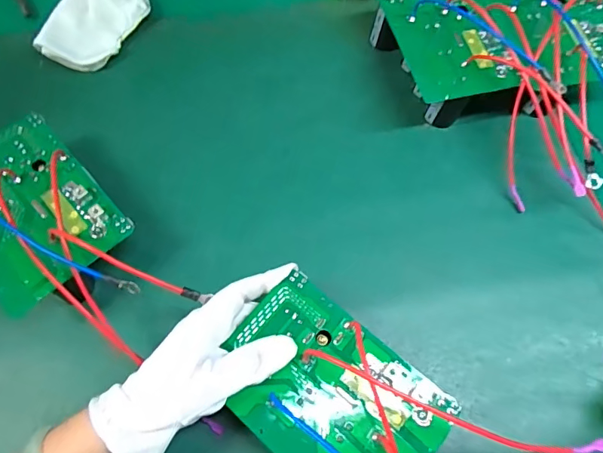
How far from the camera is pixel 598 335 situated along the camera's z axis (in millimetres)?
418

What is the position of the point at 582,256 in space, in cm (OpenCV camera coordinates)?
(26.1, 2.8, 44.0)

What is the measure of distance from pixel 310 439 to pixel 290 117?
321mm

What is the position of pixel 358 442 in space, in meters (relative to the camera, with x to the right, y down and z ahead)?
(0.039, 0.149, 0.318)

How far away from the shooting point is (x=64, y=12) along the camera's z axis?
48.6cm

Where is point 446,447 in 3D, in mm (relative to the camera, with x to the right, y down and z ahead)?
(115, 177, 372)

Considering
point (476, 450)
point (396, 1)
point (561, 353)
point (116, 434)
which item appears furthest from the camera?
point (396, 1)

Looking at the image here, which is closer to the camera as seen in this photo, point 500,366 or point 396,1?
point 500,366

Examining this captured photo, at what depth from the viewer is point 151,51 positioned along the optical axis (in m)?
0.497

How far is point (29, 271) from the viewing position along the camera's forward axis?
0.336 m

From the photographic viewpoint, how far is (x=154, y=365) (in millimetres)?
312

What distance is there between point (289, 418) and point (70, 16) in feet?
1.548

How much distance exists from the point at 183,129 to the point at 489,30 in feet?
1.085

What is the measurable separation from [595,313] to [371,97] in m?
0.301

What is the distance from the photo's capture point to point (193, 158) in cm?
46.0

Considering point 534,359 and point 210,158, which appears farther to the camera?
point 210,158

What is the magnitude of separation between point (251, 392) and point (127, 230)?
16.4cm

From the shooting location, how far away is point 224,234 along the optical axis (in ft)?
1.421

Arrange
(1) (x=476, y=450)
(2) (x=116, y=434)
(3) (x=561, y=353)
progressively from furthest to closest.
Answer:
1. (3) (x=561, y=353)
2. (1) (x=476, y=450)
3. (2) (x=116, y=434)

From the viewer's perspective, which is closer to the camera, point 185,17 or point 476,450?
point 476,450

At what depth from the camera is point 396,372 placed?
1.079 feet

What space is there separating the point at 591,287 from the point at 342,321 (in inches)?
9.80

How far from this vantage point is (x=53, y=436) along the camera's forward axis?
29.6cm
